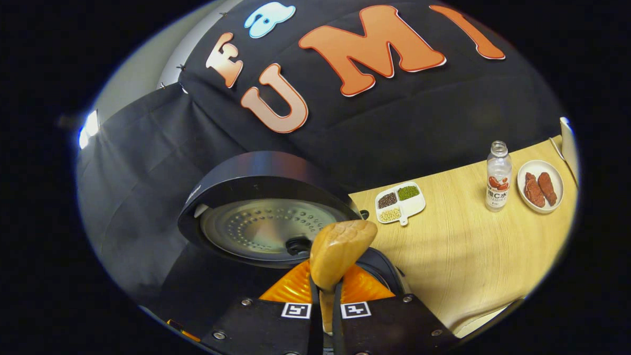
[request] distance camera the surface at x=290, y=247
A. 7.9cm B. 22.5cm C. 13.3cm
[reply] B
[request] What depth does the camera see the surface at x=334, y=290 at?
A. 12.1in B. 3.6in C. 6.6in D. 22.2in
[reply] B
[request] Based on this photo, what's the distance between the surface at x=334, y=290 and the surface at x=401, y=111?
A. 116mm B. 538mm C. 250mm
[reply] B
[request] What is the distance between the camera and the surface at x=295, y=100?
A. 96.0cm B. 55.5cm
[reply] B
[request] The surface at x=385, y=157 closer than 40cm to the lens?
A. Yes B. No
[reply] B
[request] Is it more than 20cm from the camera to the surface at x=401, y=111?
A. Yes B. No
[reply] A
